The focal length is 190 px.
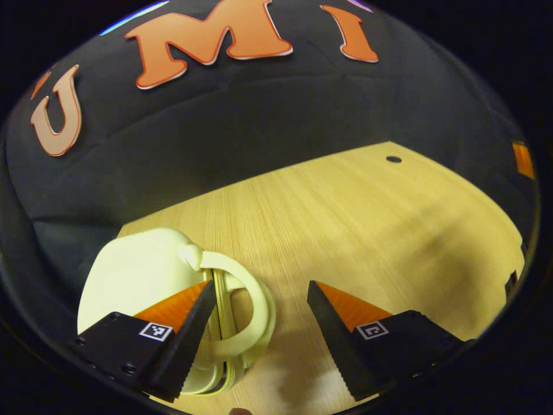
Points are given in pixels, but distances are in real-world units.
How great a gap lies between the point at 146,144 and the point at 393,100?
740 millimetres

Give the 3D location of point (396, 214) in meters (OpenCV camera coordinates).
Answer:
(0.216, 0.013, 0.280)

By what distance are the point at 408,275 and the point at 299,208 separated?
25.0 centimetres

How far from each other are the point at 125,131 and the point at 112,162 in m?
0.105

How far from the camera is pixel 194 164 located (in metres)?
0.408

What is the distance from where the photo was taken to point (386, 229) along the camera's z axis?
26.2 centimetres

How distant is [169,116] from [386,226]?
48.8 centimetres

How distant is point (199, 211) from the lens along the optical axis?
44.5 centimetres

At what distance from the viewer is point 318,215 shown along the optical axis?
13.31 inches

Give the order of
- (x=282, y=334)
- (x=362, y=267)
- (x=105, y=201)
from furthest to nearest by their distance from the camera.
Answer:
1. (x=105, y=201)
2. (x=362, y=267)
3. (x=282, y=334)

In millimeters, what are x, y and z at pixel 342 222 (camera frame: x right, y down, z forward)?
(115, 29, 306)

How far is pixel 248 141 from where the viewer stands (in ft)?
1.264

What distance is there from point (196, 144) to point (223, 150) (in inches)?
2.64

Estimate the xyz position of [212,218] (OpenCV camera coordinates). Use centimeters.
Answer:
(-14.8, 3.0, 41.1)

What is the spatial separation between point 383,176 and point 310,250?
0.290 meters

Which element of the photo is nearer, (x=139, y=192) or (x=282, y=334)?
(x=282, y=334)

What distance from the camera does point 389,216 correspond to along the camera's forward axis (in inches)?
11.12

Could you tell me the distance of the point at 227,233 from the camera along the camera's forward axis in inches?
14.15

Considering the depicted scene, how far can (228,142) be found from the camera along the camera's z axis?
1.240 ft

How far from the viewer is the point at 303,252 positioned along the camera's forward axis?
0.274 m

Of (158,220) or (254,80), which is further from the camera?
(158,220)

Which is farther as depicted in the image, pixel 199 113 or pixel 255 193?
pixel 255 193

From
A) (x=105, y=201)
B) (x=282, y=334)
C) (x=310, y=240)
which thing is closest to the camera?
(x=282, y=334)
